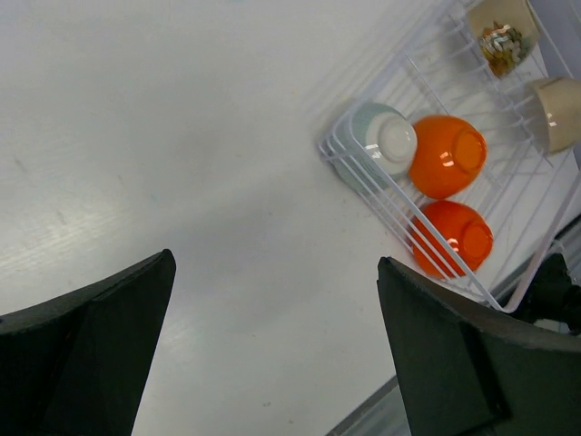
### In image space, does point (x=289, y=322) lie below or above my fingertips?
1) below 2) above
1)

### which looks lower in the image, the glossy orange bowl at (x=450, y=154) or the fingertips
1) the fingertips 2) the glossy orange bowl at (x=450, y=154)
1)

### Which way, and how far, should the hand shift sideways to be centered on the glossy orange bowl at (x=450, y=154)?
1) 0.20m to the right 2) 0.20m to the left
1)

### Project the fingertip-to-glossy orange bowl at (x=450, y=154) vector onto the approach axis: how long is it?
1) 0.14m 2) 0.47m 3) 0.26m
3)

